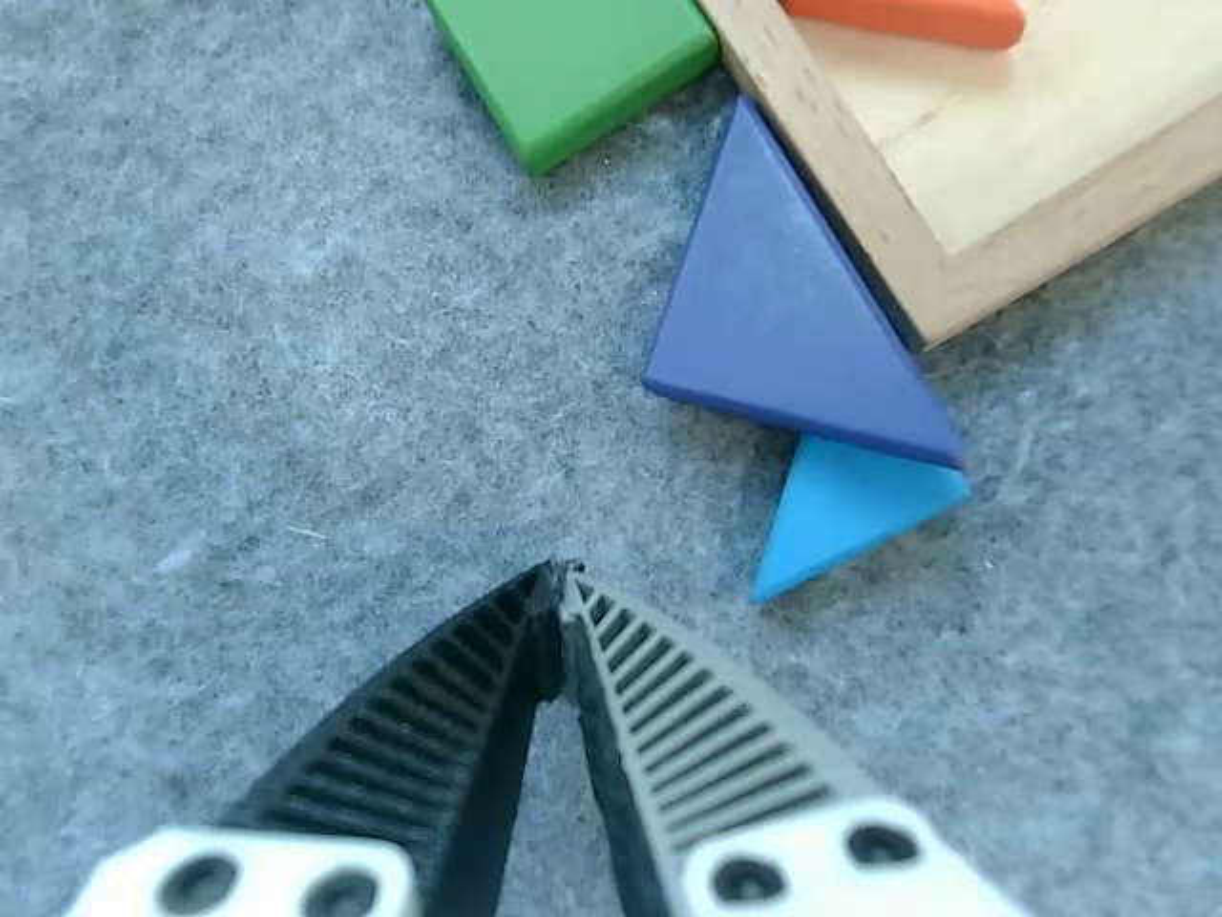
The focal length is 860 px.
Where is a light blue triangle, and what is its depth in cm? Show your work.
Location: (841, 505)
Opposite edges: (806, 435), (863, 548)
Span in pixels = √((863 - 806)² + (548 - 435)²) = 127 px
Physical span ≈ 1.8 cm
Depth = focal length · physical span / span in pixels = 860 · 1.8 / 127 = 12.2 cm
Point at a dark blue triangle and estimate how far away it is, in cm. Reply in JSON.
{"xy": [783, 316], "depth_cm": 12.1}
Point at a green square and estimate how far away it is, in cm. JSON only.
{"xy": [575, 58], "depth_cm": 13.4}
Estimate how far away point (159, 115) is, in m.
0.15
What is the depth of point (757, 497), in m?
0.13
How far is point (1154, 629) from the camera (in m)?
0.12
